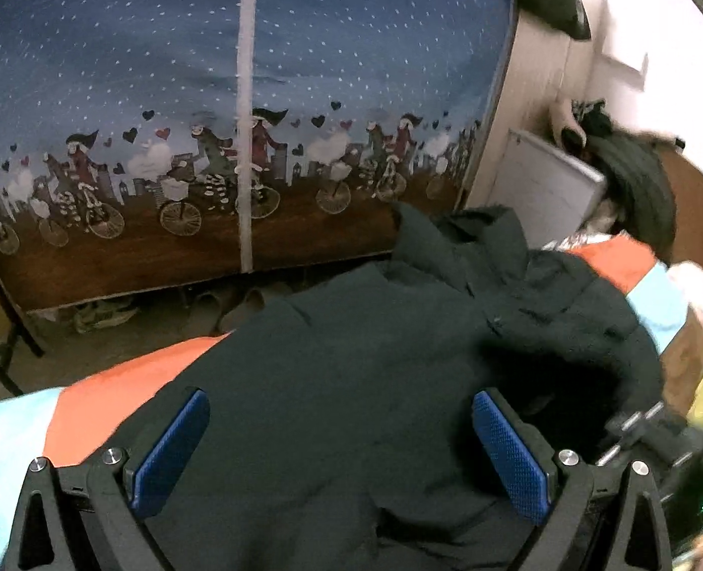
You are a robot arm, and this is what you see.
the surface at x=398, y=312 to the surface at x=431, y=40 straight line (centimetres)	71.0
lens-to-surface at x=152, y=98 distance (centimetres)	40.1
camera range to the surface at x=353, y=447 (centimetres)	18.2
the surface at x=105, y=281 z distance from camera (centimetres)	61.0
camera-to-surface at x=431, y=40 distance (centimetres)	56.5
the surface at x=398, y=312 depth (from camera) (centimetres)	27.5
